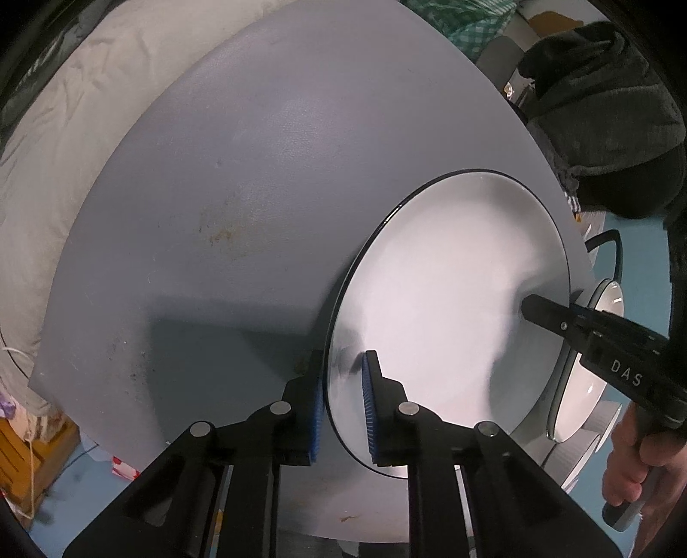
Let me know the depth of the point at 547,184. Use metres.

That's 0.157 metres.

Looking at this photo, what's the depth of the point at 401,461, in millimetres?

65 millimetres, roughly.

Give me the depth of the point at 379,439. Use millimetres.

The point at 379,439 sits about 68 millimetres away.

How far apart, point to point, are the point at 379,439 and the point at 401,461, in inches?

My estimate is 0.4 inches.

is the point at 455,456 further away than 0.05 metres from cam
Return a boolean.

True

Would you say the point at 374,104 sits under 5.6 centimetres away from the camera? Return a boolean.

False

